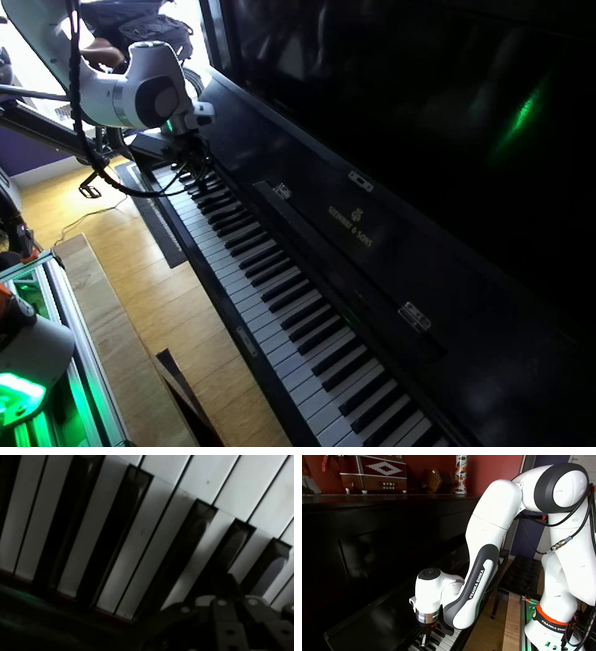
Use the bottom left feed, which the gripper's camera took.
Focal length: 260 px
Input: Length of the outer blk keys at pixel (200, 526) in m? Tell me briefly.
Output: I make the outer blk keys at pixel (200, 526) about 0.084m.
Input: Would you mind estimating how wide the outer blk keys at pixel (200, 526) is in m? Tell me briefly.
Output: roughly 0.015m
